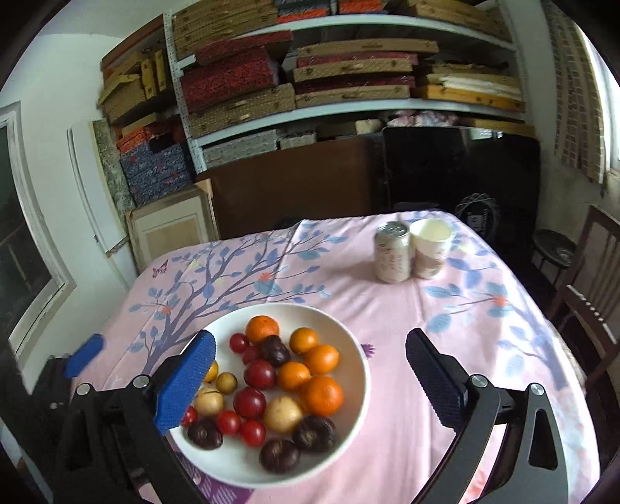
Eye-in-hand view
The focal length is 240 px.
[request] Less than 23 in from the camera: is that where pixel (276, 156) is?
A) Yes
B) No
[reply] B
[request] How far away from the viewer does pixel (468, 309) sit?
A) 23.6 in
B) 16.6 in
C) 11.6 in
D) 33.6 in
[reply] C
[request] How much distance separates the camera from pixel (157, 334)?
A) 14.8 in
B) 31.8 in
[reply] A
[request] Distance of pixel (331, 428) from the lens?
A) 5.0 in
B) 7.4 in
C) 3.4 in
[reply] B
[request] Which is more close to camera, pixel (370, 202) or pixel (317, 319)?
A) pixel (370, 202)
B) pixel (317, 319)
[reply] B
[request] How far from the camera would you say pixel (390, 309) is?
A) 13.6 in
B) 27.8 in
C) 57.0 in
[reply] A
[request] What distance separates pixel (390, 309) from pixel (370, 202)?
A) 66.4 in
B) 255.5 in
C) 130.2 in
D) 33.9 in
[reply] D
